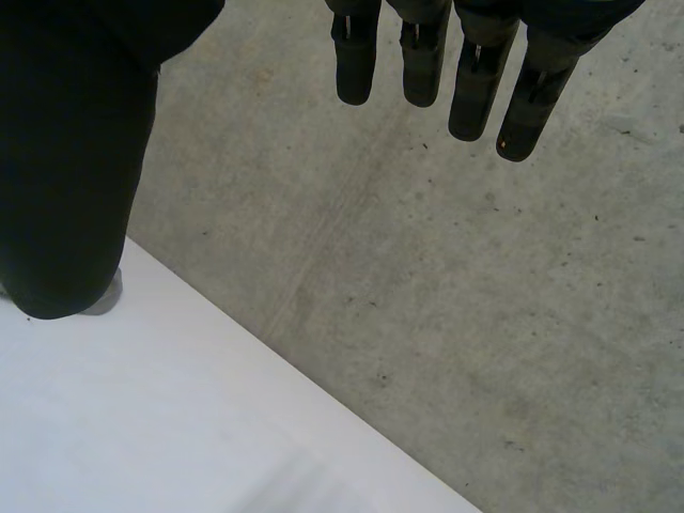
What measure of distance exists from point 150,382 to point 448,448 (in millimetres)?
439

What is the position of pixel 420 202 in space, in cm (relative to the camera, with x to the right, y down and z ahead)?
(12.9, -7.9, 66.4)

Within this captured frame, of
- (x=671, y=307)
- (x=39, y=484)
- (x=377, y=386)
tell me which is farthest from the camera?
(x=377, y=386)

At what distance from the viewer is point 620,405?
562 millimetres

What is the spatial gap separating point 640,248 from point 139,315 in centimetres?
69.7

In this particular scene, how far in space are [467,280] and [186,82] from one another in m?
0.65

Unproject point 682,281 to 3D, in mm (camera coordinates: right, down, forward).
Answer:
(449, 37, 543)

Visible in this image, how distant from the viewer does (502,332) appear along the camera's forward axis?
615 mm

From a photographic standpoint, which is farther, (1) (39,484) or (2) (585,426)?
(2) (585,426)

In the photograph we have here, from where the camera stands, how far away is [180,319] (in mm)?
654

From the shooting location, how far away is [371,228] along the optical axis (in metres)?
0.69

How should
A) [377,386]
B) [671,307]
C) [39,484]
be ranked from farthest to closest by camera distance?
[377,386] > [671,307] > [39,484]

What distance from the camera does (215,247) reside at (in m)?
0.79

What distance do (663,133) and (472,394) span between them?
445 millimetres

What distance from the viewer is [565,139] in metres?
0.60

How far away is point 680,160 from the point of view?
550mm

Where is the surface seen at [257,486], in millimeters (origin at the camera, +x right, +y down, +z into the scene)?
(-81, 234, 418)

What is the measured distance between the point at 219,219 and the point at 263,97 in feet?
0.78

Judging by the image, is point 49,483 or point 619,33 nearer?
point 49,483

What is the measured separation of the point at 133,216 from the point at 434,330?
639mm

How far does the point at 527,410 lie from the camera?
1.969 feet

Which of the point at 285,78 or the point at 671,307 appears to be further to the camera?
the point at 285,78

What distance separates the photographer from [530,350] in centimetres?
60.1
